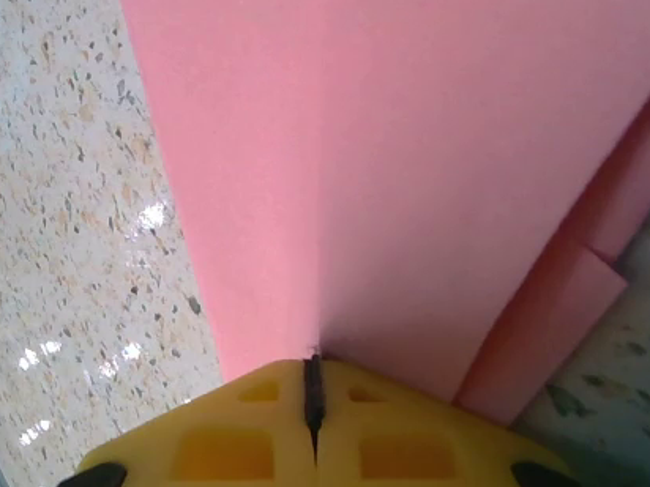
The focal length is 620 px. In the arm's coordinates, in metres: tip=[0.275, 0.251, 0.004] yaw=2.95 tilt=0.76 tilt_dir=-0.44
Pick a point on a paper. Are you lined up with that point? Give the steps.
Paper: pixel (434, 51)
Spot straight below the gripper: (326, 391)
Gap right in the image ≈ 0.017 m
Gap up in the image ≈ 0.053 m
Image right, in the arm's axes = (cos(yaw), sin(yaw)) = (cos(2.95), sin(2.95)) = (-0.982, 0.190)
Image up, in the arm's axes = (-sin(yaw), cos(yaw)) = (-0.190, -0.982)
Move = gap right × image right + gap up × image up = 0.017 × (-0.982, 0.190) + 0.053 × (-0.190, -0.982) = (-0.027, -0.049) m
Target = tip + move = (0.275, 0.251) + (-0.027, -0.049) = (0.248, 0.202) m
Distance to move = √((-0.027)² + (-0.049)²) = 0.056 m
Lined up (within 0.02 m)? 0.056 ≥ 0.02, so no
